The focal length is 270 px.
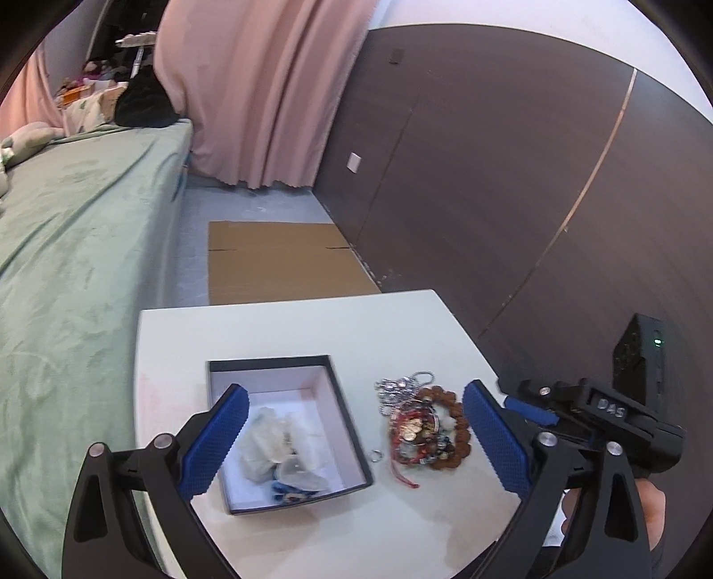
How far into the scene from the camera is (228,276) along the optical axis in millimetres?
949

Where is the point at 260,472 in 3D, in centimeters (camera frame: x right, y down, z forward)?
(-7.4, 12.9, 17.2)

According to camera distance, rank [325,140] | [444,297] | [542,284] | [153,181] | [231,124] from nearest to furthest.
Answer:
[153,181]
[542,284]
[444,297]
[231,124]
[325,140]

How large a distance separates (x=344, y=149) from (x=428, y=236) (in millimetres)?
806

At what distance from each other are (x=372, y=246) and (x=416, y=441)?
1041mm

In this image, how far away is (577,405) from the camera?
0.114m

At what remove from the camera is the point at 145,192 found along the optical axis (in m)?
0.418

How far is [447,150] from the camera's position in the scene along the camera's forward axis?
784 millimetres

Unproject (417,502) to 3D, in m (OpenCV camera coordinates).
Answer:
(0.058, 0.187, 0.204)

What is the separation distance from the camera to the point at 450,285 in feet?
2.796

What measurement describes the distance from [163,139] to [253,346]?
95.3 centimetres

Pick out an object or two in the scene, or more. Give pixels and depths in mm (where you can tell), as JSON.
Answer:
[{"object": "white worktop", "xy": [290, 329], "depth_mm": 309}, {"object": "small ring", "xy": [375, 455]}, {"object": "red cord", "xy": [414, 485]}, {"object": "open black box", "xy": [285, 427], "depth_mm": 199}, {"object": "brown bead bracelet", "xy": [448, 430]}]

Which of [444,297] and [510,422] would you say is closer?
[510,422]

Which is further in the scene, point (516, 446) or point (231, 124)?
point (231, 124)

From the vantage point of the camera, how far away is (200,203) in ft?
4.063

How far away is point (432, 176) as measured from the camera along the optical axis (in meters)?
0.856

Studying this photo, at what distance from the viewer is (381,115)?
1036 mm

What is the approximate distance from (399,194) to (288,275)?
1.792 ft
